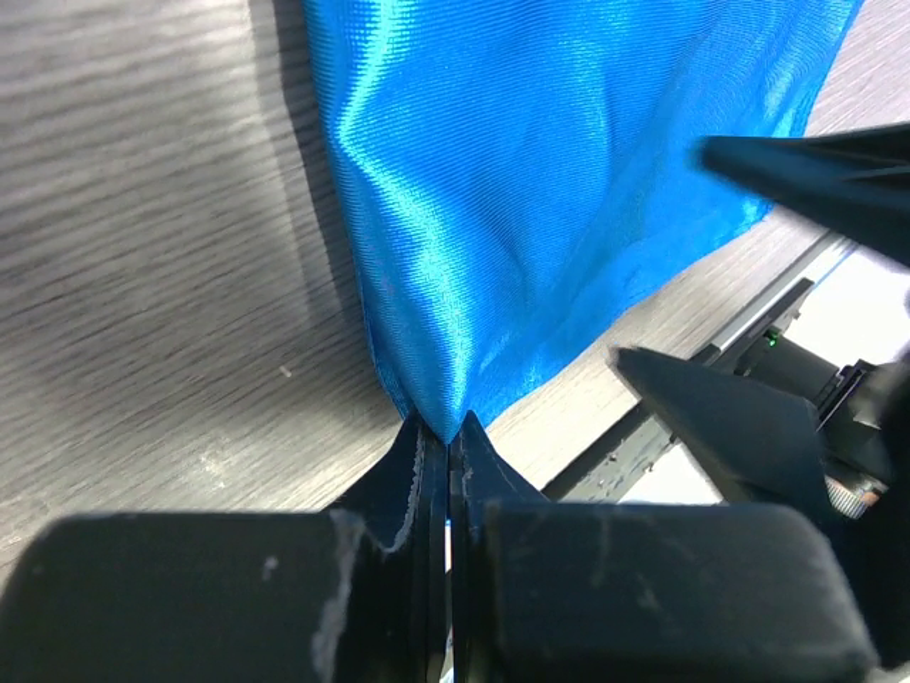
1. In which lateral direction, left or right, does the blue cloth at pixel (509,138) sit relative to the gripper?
Right.
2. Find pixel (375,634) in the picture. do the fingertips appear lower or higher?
Higher.
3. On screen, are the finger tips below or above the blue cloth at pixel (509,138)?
Below.
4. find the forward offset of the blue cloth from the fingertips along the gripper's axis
1.2 inches.
